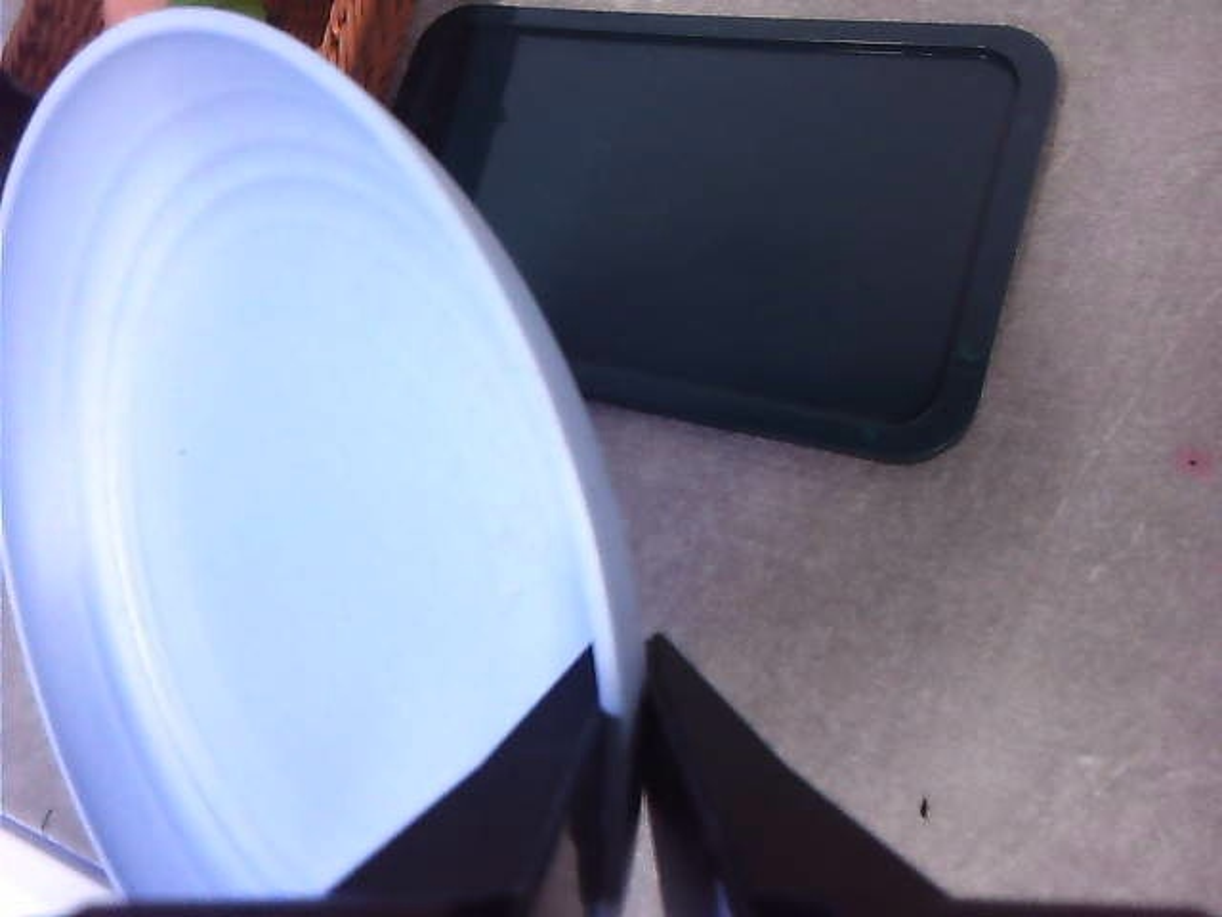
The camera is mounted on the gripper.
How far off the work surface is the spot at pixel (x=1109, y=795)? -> 0.000 m
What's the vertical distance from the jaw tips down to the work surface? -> 0.175 m
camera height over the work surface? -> 0.296 m
